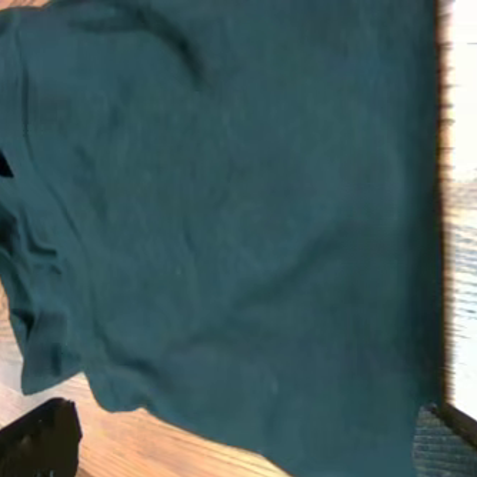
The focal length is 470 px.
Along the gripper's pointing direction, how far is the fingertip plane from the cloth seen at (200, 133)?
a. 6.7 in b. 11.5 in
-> a
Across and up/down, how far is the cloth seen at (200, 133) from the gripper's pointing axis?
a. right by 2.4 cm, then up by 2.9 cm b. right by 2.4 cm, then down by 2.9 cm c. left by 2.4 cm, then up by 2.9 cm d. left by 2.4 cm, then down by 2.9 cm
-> c
